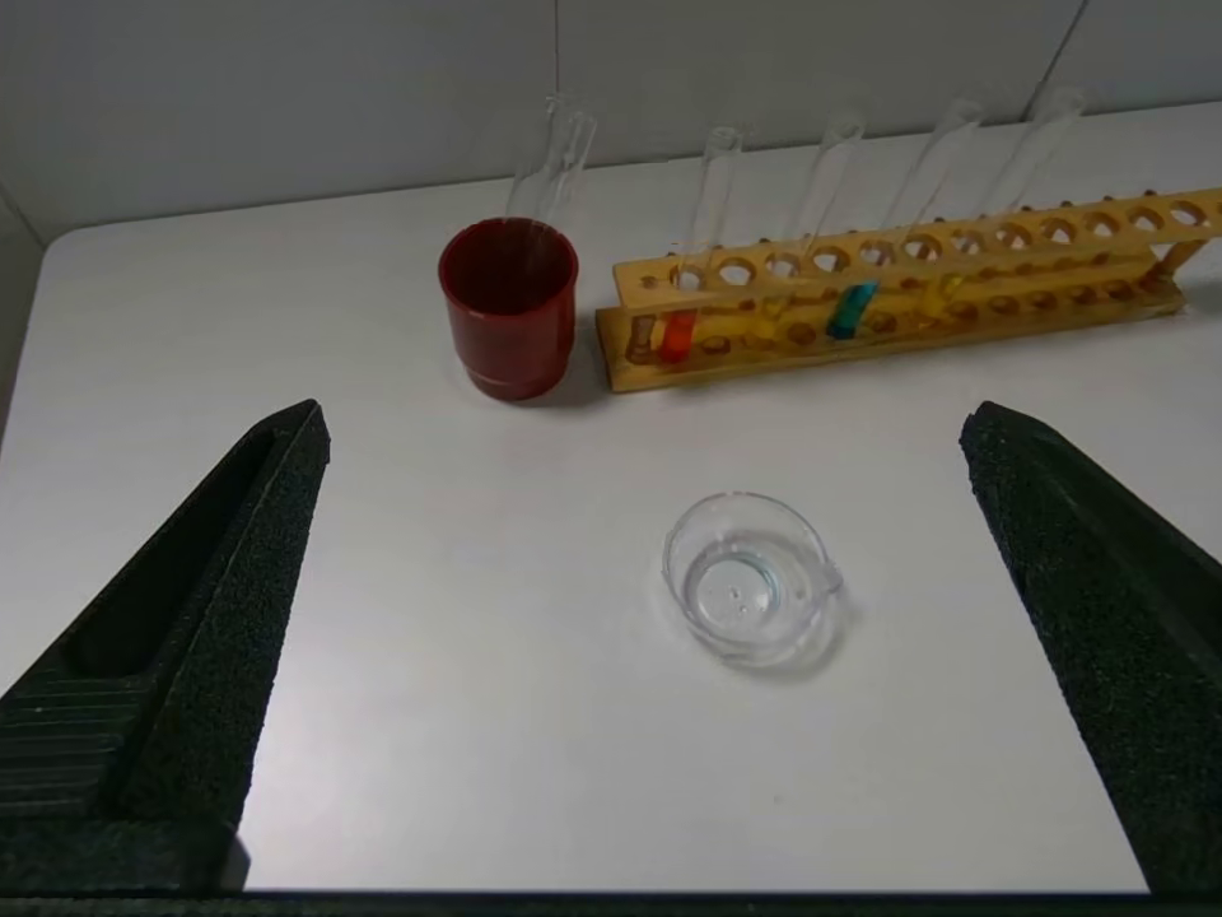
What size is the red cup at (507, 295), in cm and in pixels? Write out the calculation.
Physical span ≈ 11.2 cm
Edge pixels: (507, 218), (507, 400)
Apparent span = 400 - 218 = 182 px
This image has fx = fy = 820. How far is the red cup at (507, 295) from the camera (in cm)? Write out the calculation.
Depth = focal length · physical span / apparent span = 820 · 11.2 / 182 = 50.5 cm
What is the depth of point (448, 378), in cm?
53.9
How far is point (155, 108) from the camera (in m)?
0.555
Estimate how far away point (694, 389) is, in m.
0.536
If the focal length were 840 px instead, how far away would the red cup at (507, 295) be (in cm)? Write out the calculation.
Depth = focal length · physical span / apparent span = 840 · 11.2 / 182 = 51.7 cm
